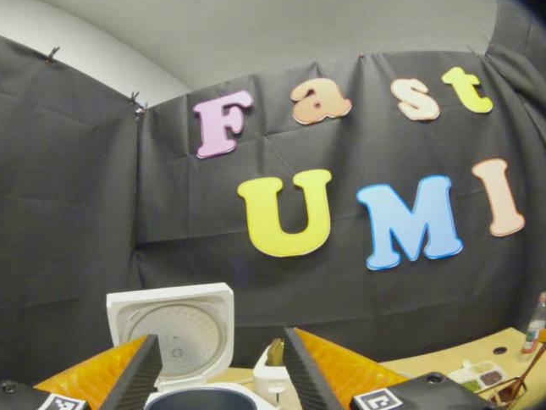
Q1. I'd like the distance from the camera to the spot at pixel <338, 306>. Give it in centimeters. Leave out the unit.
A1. 86.7

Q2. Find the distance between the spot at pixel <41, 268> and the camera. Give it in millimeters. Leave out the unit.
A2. 643

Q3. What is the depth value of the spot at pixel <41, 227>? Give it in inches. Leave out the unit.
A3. 26.8

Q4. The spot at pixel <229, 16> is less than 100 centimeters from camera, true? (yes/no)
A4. no

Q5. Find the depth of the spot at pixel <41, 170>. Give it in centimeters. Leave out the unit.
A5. 71.7

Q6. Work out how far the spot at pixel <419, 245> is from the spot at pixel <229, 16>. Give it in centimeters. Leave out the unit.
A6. 276.7

